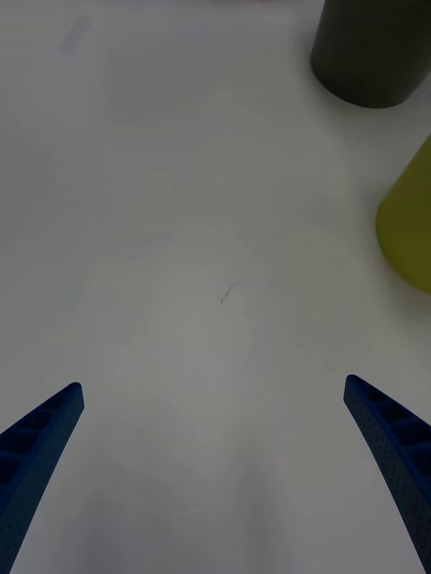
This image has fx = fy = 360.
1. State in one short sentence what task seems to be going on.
An open gripper is held over a pale surface near some objects, perhaps about to pick one up.
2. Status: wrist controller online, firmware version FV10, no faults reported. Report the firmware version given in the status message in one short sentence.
The firmware version is FV10.
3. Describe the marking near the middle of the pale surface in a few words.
A small, thin dark scratch-like mark
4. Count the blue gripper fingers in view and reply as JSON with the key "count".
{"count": 2}
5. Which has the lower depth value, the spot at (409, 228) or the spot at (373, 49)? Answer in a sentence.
The spot at (409, 228) is in front.
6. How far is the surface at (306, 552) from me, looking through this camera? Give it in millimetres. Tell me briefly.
281 millimeters or so.
